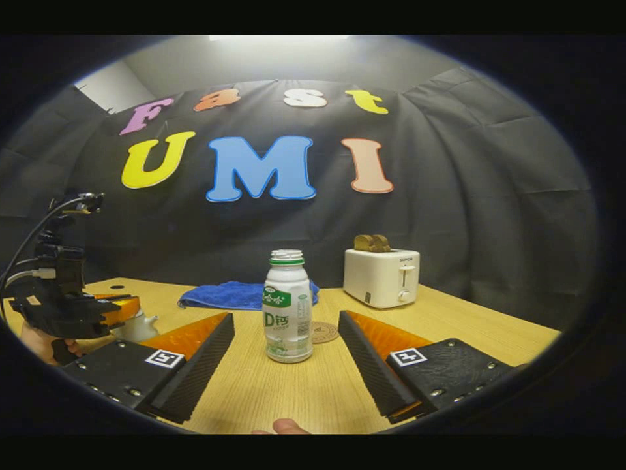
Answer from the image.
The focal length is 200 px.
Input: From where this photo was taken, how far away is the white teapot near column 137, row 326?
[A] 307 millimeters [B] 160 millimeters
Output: B
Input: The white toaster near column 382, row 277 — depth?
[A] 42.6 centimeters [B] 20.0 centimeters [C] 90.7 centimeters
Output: A
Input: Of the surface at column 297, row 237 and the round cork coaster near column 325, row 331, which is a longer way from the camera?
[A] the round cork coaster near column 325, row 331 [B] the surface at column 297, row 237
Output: B
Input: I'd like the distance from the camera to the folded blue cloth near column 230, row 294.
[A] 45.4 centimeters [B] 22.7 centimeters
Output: A
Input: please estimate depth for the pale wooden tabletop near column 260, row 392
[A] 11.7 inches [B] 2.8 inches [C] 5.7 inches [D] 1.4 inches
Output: C
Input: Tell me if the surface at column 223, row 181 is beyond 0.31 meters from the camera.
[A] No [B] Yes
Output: B
